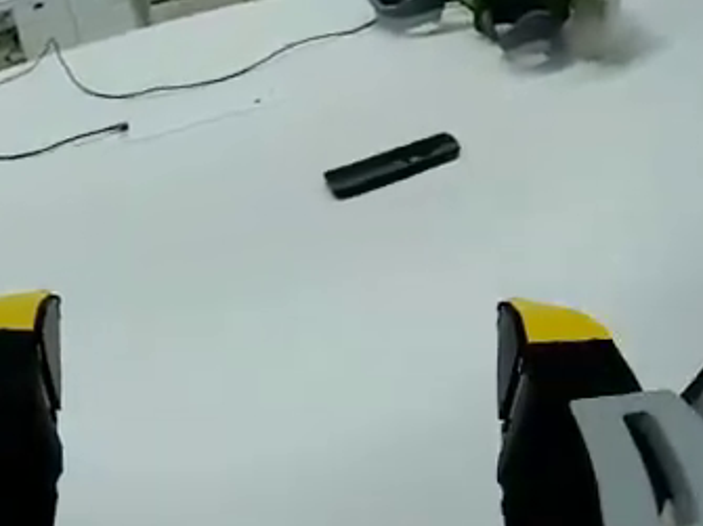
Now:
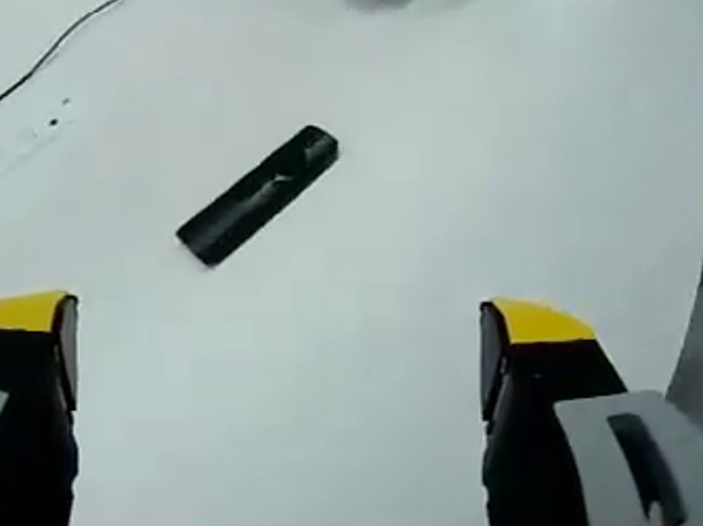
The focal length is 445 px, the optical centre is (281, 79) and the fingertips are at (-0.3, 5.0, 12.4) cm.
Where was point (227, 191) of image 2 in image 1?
[368, 158]
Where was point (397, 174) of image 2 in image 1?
[498, 178]
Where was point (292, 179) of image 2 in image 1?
[418, 162]
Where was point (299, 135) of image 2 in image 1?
[434, 137]
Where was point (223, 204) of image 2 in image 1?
[363, 165]
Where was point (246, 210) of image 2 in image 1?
[378, 173]
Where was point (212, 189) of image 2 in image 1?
[360, 158]
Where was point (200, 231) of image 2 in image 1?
[341, 177]
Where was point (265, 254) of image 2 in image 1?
[381, 202]
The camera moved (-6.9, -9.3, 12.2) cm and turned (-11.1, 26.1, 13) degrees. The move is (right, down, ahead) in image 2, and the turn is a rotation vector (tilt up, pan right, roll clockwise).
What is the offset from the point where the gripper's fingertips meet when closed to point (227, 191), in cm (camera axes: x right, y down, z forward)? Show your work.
Match in image 1: (368, 158)
Lens distortion: small
Without the rotation = (368, 158) rotated by (11.1, -26.1, -13) degrees = (169, 72)
Parallax in y = 72 − 191 = -119 px
Pixels from centre = 72 − 79 = -7 px
Depth = (focal length × move down − pixels from centre × move ahead) / parallax = (445 × (-9.3) − (-7) × 12.2) / (-119) = (-4138.5 − (-85.4)) / (-119) = -4053.1 / (-119) = 34.1 cm
Right of the camera ≈ -4.2 cm
Down from the camera ≈ 8.9 cm
From the fingertips = (right, down, depth) − fingertips = (-4.2, 8.9, 34.1) − (-0.3, 5.0, 12.4) = (-3.9, 3.9, 21.7) cm
Between the fingers? no
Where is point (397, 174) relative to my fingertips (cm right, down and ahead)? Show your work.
Match in image 1: (498, 178)
Lens distortion: large, but it mostly cancels out here
Without the rotation = (498, 178) rotated by (11.1, -26.1, -13) degrees = (285, 60)
Parallax in y = 60 − 174 = -114 px
Pixels from centre = 60 − 79 = -19 px
Depth = (focal length × move down − pixels from centre × move ahead) / parallax = (445 × (-9.3) − (-19) × 12.2) / (-114) = (-4138.5 − (-231.8)) / (-114) = -3906.7 / (-114) = 34.3 cm
Right of the camera ≈ 9.3 cm
Down from the camera ≈ 7.7 cm
From the fingertips = (right, down, depth) − fingertips = (9.3, 7.7, 34.3) − (-0.3, 5.0, 12.4) = (9.6, 2.7, 21.9) cm
Between the fingers? no
